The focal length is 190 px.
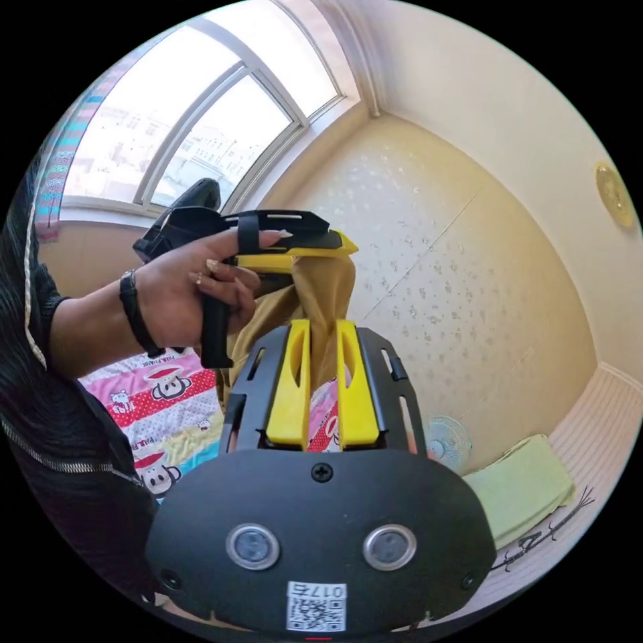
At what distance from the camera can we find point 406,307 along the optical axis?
1.426 m

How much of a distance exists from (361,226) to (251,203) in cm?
102.2

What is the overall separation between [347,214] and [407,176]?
68.6cm

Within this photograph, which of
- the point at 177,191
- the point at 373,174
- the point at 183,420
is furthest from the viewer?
the point at 373,174

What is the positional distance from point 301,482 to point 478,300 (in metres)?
1.763

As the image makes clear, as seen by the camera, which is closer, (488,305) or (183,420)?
(183,420)

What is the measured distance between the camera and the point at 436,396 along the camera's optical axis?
1.428 m

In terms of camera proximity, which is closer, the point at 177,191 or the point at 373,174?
the point at 177,191

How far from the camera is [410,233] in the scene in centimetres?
132.6

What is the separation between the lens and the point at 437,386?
4.655ft

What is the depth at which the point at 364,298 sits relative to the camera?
1528 mm

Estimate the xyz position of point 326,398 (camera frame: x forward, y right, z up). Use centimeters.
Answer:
(139.2, 2.9, -53.2)

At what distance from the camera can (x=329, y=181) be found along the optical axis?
57.90 inches

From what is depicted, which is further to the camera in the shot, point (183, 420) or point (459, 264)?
point (459, 264)

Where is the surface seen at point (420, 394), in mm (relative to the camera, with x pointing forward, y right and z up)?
(1472, 864, -574)

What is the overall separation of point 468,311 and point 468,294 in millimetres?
137

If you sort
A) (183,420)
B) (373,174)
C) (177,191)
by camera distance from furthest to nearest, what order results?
(373,174)
(177,191)
(183,420)

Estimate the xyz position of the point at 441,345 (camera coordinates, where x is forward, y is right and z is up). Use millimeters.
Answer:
(1370, 982, -138)

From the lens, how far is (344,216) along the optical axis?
4.874 feet

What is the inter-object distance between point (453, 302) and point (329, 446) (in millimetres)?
1410

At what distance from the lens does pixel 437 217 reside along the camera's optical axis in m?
1.224

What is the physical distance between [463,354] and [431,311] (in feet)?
1.557

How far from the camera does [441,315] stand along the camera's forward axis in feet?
4.394
